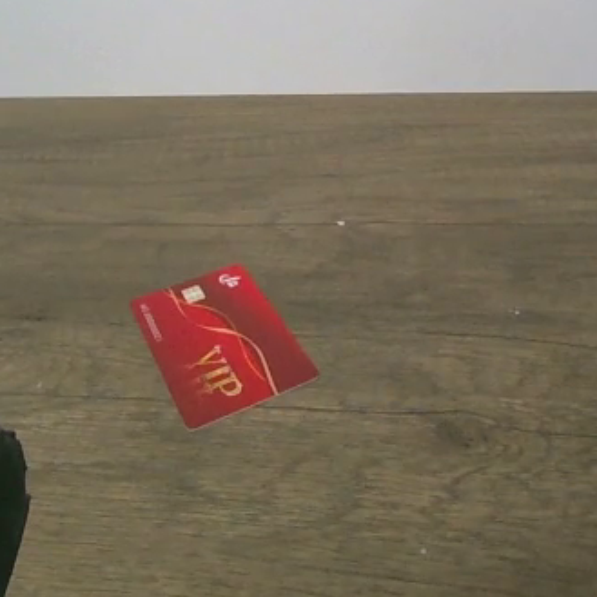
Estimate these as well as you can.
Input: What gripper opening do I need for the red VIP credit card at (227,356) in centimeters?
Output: ~5.3 cm
